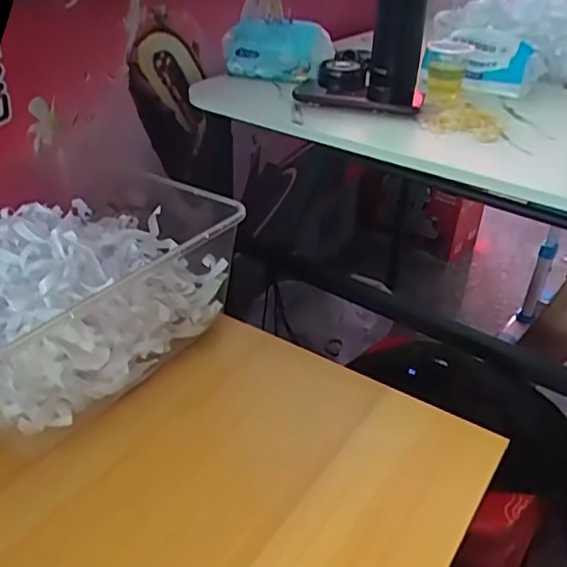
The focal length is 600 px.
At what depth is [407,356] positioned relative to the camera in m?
0.762

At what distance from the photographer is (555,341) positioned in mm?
1012

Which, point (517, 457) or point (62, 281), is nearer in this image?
point (62, 281)

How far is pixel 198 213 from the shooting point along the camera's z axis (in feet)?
2.727

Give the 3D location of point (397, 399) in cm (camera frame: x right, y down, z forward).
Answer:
(11.1, 11.2, 58.1)

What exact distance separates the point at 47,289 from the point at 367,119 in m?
0.437

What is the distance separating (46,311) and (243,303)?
0.926 m

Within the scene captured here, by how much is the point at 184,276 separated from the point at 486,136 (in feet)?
1.303

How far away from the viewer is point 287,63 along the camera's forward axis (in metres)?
0.836

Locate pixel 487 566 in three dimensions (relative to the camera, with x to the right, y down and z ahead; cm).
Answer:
(20.3, 28.1, 59.4)

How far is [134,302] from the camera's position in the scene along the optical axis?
0.557 metres

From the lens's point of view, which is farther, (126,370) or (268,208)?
(268,208)

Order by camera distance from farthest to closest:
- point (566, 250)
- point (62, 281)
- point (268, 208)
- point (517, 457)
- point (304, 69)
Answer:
1. point (566, 250)
2. point (268, 208)
3. point (304, 69)
4. point (517, 457)
5. point (62, 281)

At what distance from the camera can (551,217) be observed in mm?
740

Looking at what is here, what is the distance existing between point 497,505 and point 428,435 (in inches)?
5.42

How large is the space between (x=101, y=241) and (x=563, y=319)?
0.779 meters

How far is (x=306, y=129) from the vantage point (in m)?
0.707

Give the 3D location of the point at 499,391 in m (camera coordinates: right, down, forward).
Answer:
(0.270, 0.135, 0.745)

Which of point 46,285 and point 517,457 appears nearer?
point 46,285

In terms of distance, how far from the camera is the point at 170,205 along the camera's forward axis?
835 mm

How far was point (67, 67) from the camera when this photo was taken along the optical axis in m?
0.690

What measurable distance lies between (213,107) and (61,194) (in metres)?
0.227

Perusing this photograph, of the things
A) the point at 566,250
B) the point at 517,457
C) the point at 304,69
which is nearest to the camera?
the point at 517,457
